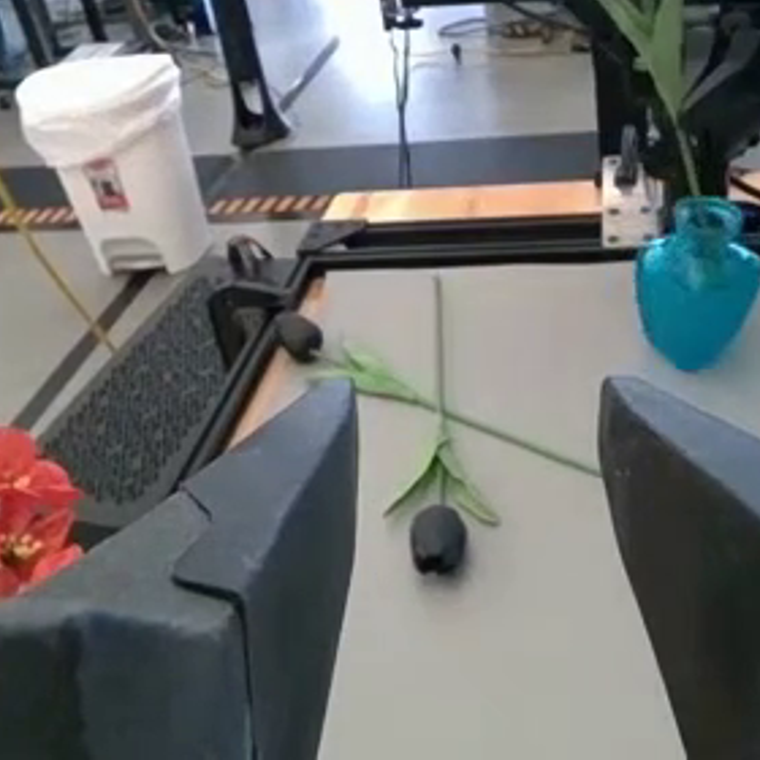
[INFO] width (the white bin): 0.37 metres.
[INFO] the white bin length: 0.63 metres.
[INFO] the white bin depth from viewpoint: 2.33 metres.
